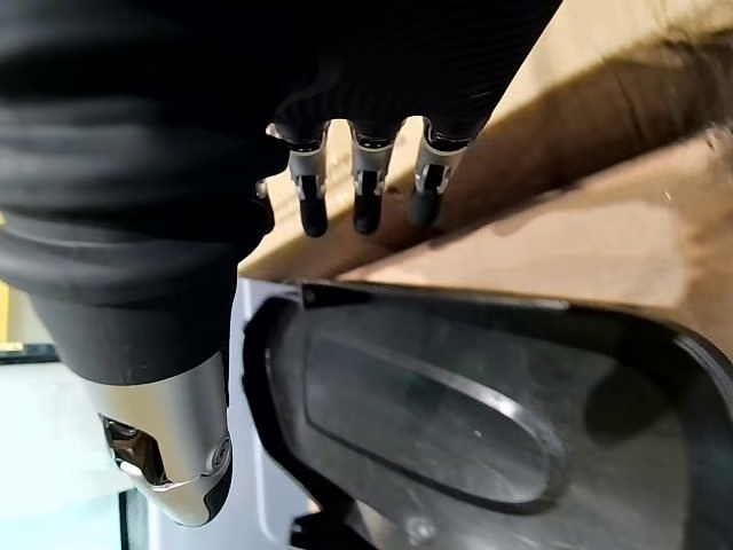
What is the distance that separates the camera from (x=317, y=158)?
0.438ft

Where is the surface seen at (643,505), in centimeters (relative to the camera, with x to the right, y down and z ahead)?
(8.7, 6.3, 10.6)

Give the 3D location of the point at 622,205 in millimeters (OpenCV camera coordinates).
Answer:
(98, -31, 130)

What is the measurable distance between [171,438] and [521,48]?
0.102 meters

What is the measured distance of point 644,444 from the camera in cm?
10.7

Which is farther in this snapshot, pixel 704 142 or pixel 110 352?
pixel 704 142

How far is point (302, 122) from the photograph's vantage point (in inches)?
3.58

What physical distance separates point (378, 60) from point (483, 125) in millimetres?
48

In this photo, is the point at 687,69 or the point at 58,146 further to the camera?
the point at 687,69

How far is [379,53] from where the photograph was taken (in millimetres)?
62

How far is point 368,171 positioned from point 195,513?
0.402 feet

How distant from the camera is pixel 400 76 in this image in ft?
0.225

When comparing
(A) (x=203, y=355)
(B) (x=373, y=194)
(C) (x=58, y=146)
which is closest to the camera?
(C) (x=58, y=146)

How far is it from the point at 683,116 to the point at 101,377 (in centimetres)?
18.1

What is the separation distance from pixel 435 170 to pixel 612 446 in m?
0.106

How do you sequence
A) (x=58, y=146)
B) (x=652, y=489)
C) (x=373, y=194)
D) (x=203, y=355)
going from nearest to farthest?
(x=58, y=146) < (x=203, y=355) < (x=652, y=489) < (x=373, y=194)

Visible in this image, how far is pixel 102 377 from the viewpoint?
6.5cm

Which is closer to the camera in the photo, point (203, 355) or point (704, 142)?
point (203, 355)

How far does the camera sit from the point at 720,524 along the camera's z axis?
9.3 cm

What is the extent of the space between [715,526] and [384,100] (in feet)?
0.453

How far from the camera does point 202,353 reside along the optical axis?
6.9 centimetres

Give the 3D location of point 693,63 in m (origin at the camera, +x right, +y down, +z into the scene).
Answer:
(0.101, -0.067, 0.104)

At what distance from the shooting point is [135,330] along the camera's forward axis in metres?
0.060
